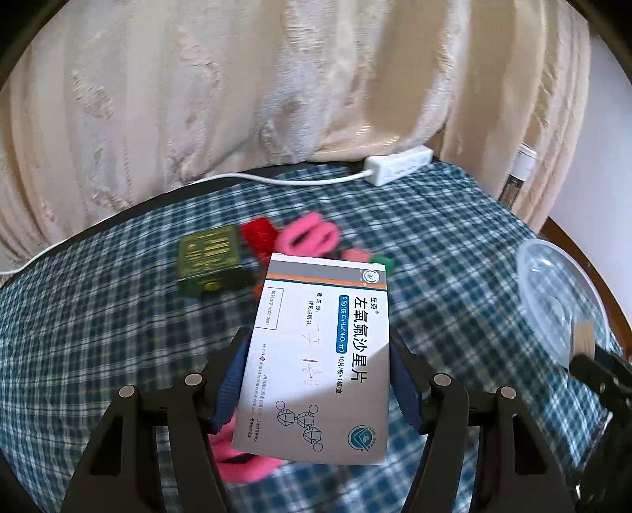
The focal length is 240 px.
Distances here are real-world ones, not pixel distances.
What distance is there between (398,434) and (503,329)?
163 millimetres

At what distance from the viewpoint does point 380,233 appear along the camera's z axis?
11.60 inches

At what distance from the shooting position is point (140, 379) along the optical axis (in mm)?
158

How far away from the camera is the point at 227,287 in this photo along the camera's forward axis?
0.741 ft

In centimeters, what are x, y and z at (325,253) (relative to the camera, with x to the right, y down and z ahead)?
(0.9, -1.5, 25.7)

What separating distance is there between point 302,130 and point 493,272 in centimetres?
32.9

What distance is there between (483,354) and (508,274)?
139 millimetres

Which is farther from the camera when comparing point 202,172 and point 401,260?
point 202,172

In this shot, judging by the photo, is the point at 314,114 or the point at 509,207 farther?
the point at 509,207

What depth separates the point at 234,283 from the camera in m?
0.226

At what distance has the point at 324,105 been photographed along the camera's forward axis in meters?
0.296

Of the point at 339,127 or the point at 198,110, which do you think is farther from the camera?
the point at 339,127

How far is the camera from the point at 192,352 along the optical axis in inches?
7.20

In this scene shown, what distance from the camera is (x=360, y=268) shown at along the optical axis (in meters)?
0.128

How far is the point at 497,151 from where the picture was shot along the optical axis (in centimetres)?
42.1

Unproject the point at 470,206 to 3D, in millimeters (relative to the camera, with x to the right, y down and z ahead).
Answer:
(270, -107, 358)

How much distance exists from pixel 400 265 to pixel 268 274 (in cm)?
17.7
